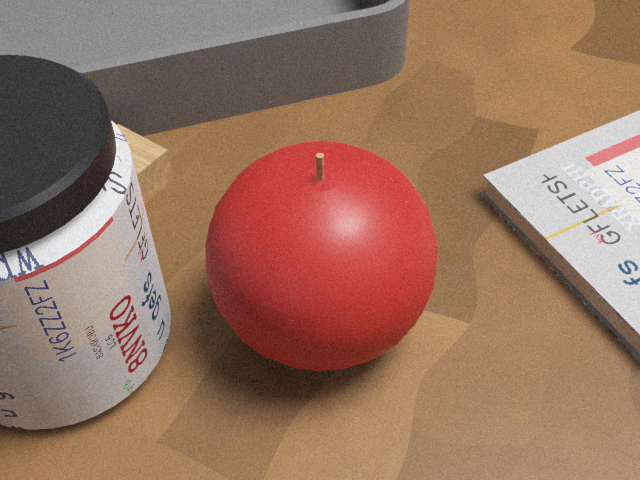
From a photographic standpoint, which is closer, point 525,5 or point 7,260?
point 7,260

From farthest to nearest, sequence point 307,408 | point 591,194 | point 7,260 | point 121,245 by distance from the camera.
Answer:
point 591,194, point 307,408, point 121,245, point 7,260

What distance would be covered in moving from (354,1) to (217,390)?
0.851 feet

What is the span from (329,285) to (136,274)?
64mm

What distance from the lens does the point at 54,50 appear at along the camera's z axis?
0.428 metres

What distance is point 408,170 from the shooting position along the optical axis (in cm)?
36.8

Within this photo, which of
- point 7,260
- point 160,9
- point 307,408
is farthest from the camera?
point 160,9

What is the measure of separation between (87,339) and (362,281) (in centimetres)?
8.8

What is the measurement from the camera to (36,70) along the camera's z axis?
247mm

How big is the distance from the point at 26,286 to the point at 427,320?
0.154m

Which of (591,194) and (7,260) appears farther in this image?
(591,194)

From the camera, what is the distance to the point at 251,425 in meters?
0.282

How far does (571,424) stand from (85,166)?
0.186 m

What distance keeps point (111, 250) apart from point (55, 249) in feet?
0.067

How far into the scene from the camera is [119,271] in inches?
9.73

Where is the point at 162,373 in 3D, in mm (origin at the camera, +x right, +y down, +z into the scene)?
(-59, 50, 297)

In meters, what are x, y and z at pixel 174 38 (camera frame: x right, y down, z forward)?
(-0.079, -0.110, 0.434)

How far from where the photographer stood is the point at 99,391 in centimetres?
27.1

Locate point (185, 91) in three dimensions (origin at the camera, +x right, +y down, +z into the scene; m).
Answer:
(-0.063, -0.070, 0.375)

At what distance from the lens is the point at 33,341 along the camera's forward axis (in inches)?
9.41

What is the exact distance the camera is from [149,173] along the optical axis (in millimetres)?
349

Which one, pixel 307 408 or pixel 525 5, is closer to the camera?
pixel 307 408

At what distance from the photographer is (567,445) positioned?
0.906 feet
